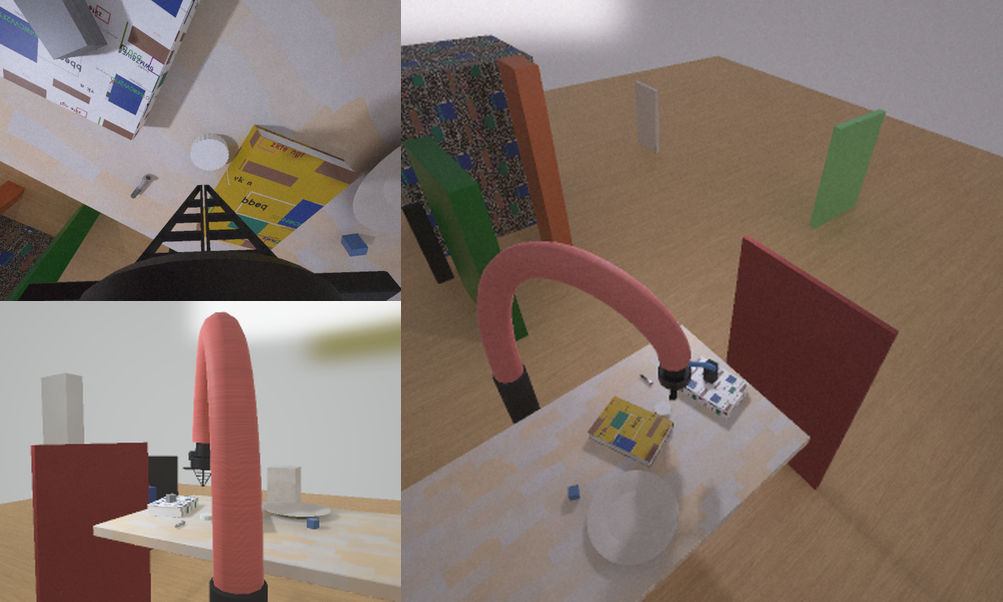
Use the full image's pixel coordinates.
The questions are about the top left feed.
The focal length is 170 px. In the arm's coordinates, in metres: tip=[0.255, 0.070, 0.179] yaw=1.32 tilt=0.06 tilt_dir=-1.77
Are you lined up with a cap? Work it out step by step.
Cap: pixel (209, 151)
Where the gripper would land: (205, 126)
Gap right in the image ≈ 0.004 m
Gap up in the image ≈ -0.027 m
Image right, in the arm's axes = (cos(yaw), sin(yaw)) = (cos(1.32), sin(1.32)) = (0.248, 0.969)
Image up, in the arm's axes = (-sin(yaw), cos(yaw)) = (-0.969, 0.248)
Move = gap right × image right + gap up × image up = 0.004 × (0.248, 0.969) + (-0.027) × (-0.969, 0.248) = (0.027, -0.003) m
Goal = tip + move = (0.255, 0.070) + (0.027, -0.003) = (0.282, 0.067) m
Distance to move = √(0.027² + (-0.003)²) = 0.027 m
Lined up (within 0.02 m)? 0.027 ≥ 0.02, so no
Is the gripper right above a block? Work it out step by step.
Block: pixel (63, 26)
Where the gripper would land: (205, 126)
Gap right in the image ≈ -0.079 m
Gap up in the image ≈ 0.090 m
Image right, in the arm's axes = (cos(yaw), sin(yaw)) = (cos(1.32), sin(1.32)) = (0.248, 0.969)
Image up, in the arm's axes = (-sin(yaw), cos(yaw)) = (-0.969, 0.248)
Move = gap right × image right + gap up × image up = -0.079 × (0.248, 0.969) + 0.090 × (-0.969, 0.248) = (-0.107, -0.054) m
Goal = tip + move = (0.255, 0.070) + (-0.107, -0.054) = (0.148, 0.016) m
Distance to move = √((-0.107)² + (-0.054)²) = 0.120 m
Lined up (within 0.02 m)? 0.120 ≥ 0.02, so no
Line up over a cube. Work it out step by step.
Cube: pixel (354, 244)
Where the gripper would land: (205, 126)
Gap right in the image ≈ 0.236 m
Gap up in the image ≈ -0.207 m
Image right, in the arm's axes = (cos(yaw), sin(yaw)) = (cos(1.32), sin(1.32)) = (0.248, 0.969)
Image up, in the arm's axes = (-sin(yaw), cos(yaw)) = (-0.969, 0.248)
Move = gap right × image right + gap up × image up = 0.236 × (0.248, 0.969) + (-0.207) × (-0.969, 0.248) = (0.259, 0.177) m
Goal = tip + move = (0.255, 0.070) + (0.259, 0.177) = (0.514, 0.247) m
Distance to move = √(0.259² + 0.177²) = 0.314 m
Already lined up (within 0.02 m)? 0.314 ≥ 0.02, so no
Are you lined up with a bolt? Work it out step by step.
Bolt: pixel (145, 181)
Where the gripper would land: (205, 126)
Gap right in the image ≈ -0.081 m
Gap up in the image ≈ -0.072 m
Image right, in the arm's axes = (cos(yaw), sin(yaw)) = (cos(1.32), sin(1.32)) = (0.248, 0.969)
Image up, in the arm's axes = (-sin(yaw), cos(yaw)) = (-0.969, 0.248)
Move = gap right × image right + gap up × image up = -0.081 × (0.248, 0.969) + (-0.072) × (-0.969, 0.248) = (0.050, -0.096) m
Goal = tip + move = (0.255, 0.070) + (0.050, -0.096) = (0.305, -0.026) m
Distance to move = √(0.050² + (-0.096)²) = 0.108 m
Lined up (within 0.02 m)? 0.108 ≥ 0.02, so no
